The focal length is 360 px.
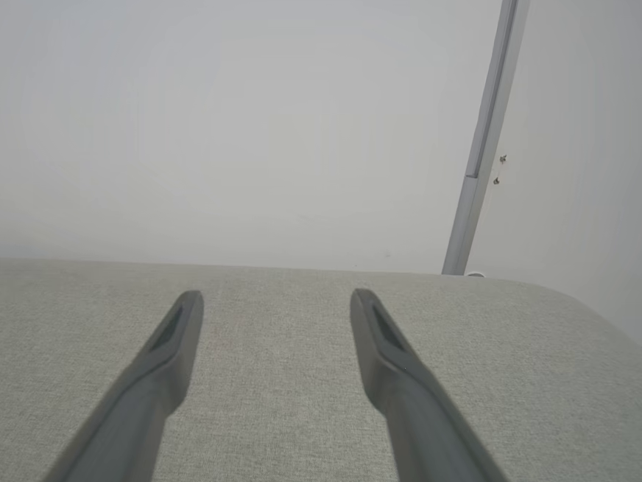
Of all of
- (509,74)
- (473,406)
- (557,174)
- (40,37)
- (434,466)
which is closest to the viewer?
(434,466)

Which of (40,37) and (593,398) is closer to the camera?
(593,398)

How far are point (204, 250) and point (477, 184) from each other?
509 millimetres

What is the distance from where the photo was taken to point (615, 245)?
782 millimetres

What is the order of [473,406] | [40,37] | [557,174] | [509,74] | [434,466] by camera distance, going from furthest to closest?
[557,174] > [509,74] > [40,37] > [473,406] > [434,466]

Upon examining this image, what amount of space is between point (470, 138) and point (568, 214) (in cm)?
28.8

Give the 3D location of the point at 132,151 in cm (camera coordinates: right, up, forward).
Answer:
(-31.5, 15.0, 57.3)

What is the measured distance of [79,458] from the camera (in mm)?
53

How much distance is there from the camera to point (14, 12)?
463 millimetres

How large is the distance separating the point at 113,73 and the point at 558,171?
77.6 centimetres

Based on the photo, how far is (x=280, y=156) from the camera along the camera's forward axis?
0.600 meters

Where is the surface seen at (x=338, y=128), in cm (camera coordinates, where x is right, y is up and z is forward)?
(2.7, 17.8, 58.8)

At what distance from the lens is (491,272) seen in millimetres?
791

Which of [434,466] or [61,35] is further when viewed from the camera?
[61,35]

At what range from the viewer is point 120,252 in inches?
25.13

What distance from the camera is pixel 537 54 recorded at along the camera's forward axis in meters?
0.621

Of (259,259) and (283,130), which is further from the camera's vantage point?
(259,259)

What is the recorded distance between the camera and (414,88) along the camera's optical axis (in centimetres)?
57.3

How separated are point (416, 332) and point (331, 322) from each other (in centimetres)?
7.9

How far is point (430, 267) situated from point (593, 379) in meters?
0.388

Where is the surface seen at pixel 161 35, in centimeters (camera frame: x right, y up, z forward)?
(-23.3, 30.3, 50.3)

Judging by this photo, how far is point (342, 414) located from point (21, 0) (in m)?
0.681

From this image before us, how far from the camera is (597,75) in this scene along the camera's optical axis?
0.645 meters
